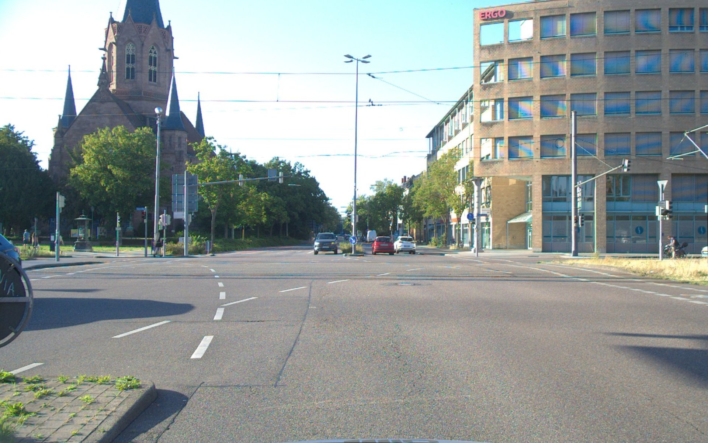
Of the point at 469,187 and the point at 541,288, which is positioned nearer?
the point at 541,288

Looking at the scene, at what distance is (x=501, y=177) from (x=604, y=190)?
48.1ft

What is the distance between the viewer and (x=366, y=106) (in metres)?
21.7

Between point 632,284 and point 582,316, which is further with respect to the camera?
point 632,284

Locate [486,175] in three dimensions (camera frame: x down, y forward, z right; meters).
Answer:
(-3.86, 56.75, 12.05)

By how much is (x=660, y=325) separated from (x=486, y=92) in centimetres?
4985

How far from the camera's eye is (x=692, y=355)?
7210mm

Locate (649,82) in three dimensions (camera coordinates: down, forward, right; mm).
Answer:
(-11558, 53242, 25883)

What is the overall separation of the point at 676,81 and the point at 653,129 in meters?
4.49

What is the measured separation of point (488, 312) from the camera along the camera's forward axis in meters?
10.7

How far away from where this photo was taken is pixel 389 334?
330 inches

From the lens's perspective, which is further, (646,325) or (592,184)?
(592,184)

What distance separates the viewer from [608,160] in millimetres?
53595

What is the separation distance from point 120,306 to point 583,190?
164 ft

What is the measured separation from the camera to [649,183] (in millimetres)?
53692

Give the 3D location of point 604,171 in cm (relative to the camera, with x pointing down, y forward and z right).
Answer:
(-401, 5364, 2207)

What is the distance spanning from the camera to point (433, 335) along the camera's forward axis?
835cm

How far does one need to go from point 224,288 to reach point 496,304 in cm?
710

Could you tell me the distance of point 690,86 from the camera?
52.9 m

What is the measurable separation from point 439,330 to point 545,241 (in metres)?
49.4

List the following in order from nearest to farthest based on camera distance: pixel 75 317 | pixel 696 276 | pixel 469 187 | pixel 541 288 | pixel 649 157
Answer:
pixel 75 317
pixel 541 288
pixel 696 276
pixel 649 157
pixel 469 187

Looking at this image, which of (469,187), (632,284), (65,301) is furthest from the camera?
(469,187)

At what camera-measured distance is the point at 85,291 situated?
47.8 ft
